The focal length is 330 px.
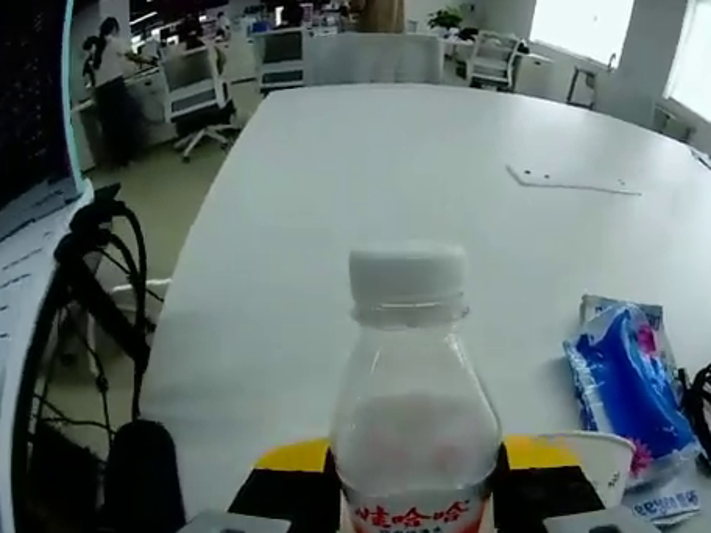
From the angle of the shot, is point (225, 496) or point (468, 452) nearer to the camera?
point (468, 452)

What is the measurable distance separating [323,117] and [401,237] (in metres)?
0.41

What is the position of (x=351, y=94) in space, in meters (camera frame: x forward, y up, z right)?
(0.762, 0.439, -0.026)

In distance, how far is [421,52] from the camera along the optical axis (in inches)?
34.97

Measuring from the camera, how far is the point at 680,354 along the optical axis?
20.4 cm

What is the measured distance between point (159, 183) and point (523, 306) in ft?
8.64

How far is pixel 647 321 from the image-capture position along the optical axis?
205 millimetres

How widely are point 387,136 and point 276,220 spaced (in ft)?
0.92

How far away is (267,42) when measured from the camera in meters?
2.12

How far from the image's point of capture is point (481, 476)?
7.5cm

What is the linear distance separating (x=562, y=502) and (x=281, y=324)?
0.24 meters

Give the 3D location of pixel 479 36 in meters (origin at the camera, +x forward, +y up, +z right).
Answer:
(2.498, 2.311, 1.072)

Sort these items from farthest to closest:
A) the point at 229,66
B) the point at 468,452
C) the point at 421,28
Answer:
the point at 229,66, the point at 421,28, the point at 468,452

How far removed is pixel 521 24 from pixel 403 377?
5085 mm

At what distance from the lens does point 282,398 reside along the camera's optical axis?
219 millimetres

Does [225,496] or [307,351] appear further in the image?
[307,351]

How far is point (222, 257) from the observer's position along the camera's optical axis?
0.33 meters

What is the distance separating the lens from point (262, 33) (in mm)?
2122

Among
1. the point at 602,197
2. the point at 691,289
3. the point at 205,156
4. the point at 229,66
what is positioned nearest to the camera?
the point at 691,289

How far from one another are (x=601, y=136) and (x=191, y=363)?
99.9cm

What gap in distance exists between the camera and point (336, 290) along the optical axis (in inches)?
11.39

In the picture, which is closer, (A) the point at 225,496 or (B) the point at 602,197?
(A) the point at 225,496

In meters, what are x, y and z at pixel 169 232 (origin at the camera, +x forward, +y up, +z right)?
(1.702, 0.214, -1.099)
